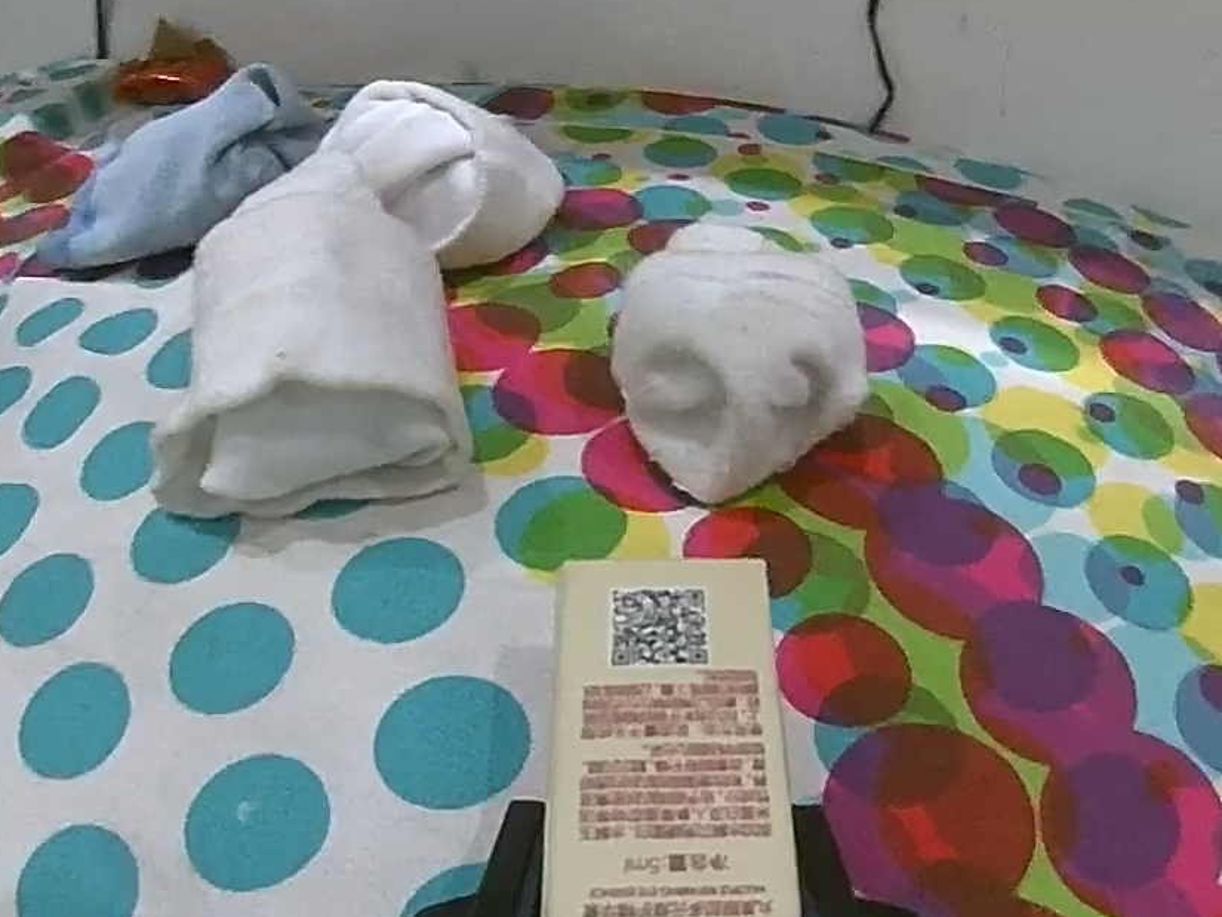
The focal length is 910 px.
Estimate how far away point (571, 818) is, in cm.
10.3
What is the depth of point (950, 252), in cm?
24.4
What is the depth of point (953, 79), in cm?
27.5
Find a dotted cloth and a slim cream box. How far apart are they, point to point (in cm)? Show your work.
Dotted cloth: pixel (1207, 662), depth ~ 15.2 cm
Slim cream box: pixel (673, 883), depth ~ 9.8 cm
Gap in the image plane ~ 10.6 cm
Depth gap = 15.2 - 9.8 = 5.4 cm
Straight-line distance = sqrt(gap in the image plane**2 + depth gap**2) = sqrt(10.6**2 + 5.4**2) = 11.9 cm
